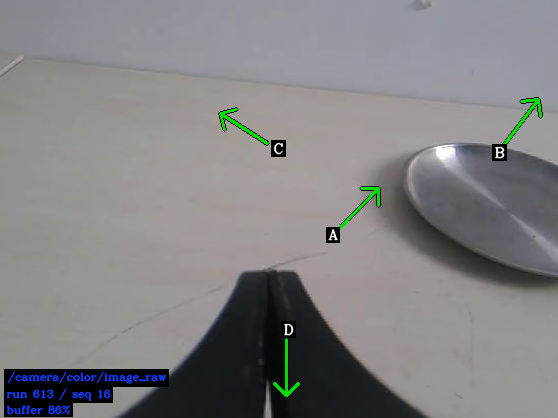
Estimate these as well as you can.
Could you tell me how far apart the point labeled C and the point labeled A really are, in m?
In the real scene, the point labeled C and the point labeled A are separated by 0.217 m, point to point.

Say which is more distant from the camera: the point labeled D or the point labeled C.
Between the point labeled D and the point labeled C, the more distant from the lens is the point labeled C.

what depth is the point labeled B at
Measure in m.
From the viewpoint of this photo, the point labeled B is 0.679 m away.

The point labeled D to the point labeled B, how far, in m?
A straight line from the point labeled D to the point labeled B would be 0.718 m long.

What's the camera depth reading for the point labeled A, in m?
The distance from the camera to the point labeled A is 0.491 m.

